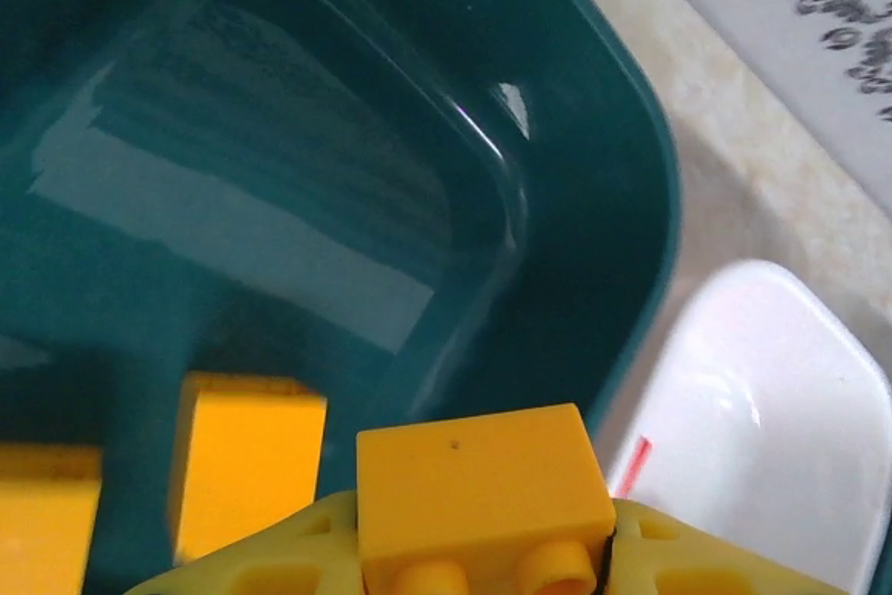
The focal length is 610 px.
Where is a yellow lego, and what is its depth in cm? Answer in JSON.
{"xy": [486, 512], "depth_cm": 7.2}
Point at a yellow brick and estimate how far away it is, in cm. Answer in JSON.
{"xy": [49, 481], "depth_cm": 12.9}
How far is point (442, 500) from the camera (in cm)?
7.3
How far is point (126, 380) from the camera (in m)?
0.162
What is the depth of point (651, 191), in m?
0.179
